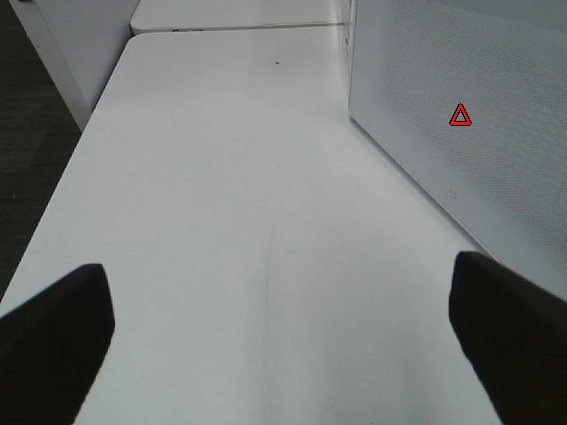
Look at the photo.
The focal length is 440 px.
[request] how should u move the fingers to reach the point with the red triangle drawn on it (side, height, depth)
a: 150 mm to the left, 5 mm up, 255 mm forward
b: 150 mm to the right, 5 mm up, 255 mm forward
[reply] b
